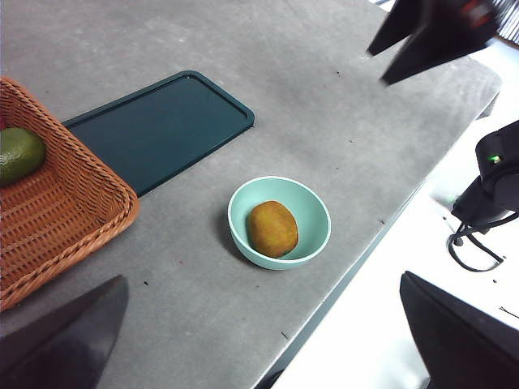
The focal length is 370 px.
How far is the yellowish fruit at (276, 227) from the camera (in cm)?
43.7
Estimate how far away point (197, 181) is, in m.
0.500
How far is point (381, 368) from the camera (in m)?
0.392
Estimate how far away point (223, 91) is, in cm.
62.1
